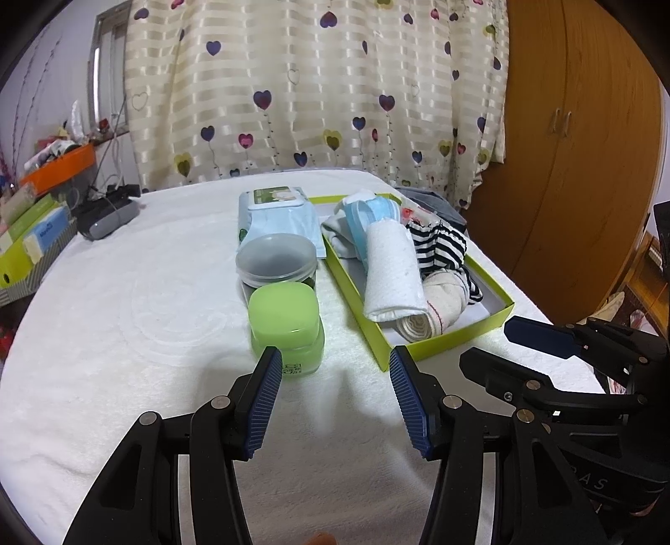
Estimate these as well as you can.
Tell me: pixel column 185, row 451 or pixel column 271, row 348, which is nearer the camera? Pixel column 185, row 451.
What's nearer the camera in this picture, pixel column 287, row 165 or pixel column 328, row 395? Pixel column 328, row 395.
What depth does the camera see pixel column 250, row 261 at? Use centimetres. Approximately 21 centimeters.
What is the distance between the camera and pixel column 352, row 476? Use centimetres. Approximately 13 centimeters.
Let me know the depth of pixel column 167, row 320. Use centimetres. Approximately 22 centimeters.
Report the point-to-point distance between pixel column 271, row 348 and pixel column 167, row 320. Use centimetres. Approximately 18 centimeters.
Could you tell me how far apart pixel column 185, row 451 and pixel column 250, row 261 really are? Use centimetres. Approximately 16 centimeters.
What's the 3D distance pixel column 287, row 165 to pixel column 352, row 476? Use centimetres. Approximately 81 centimeters.
